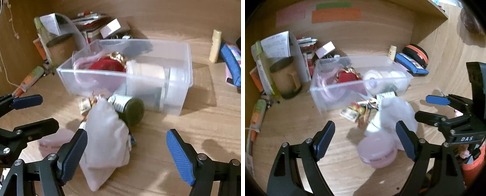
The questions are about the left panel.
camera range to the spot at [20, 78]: 38.1 cm.
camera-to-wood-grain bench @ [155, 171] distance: 14.5 cm.
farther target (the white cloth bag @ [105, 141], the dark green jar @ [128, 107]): The dark green jar.
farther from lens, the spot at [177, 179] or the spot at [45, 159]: The spot at [177, 179].
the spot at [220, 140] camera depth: 14.8 cm.
